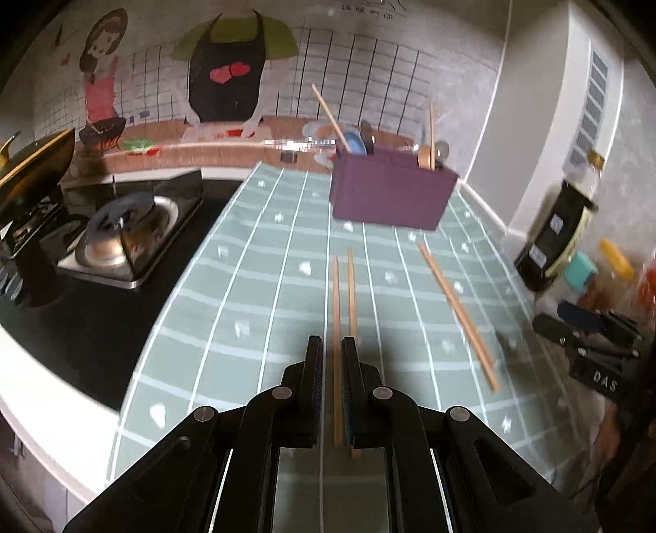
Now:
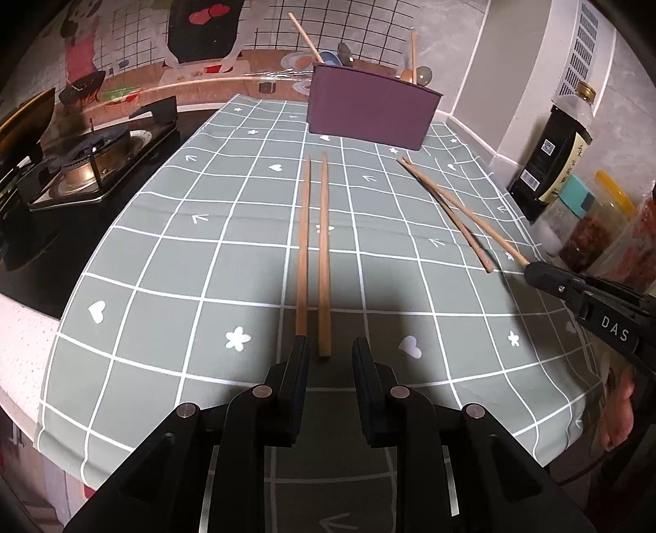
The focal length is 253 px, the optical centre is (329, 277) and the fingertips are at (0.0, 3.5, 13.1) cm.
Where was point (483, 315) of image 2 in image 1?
[481, 406]
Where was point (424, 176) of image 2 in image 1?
[439, 269]
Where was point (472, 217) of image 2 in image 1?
[481, 308]
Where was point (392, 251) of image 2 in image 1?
[411, 364]
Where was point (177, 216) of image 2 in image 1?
[219, 324]
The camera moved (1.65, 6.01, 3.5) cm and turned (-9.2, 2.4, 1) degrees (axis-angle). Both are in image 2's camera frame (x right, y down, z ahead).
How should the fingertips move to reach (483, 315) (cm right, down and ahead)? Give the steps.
Same point in image 1: (481, 406)
Lens distortion: too large to triangulate
Depth ~ 16.7 cm
Right of the camera ~ 11.8 cm
Down from the camera ~ 3.0 cm
From the fingertips = (right, down, depth) - fingertips = (11.8, 3.0, 16.7) - (0.0, 3.5, 13.1) = (11.8, -0.5, 3.6) cm
Between the fingers? no
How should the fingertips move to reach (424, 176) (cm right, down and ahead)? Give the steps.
Same point in image 1: (439, 269)
Lens distortion: too large to triangulate
Depth ~ 27.6 cm
Right of the camera ~ 11.6 cm
Down from the camera ~ -12.3 cm
From the fingertips = (right, down, depth) - fingertips = (11.6, -12.3, 27.6) - (0.0, 3.5, 13.1) = (11.6, -15.8, 14.5) cm
Between the fingers? no
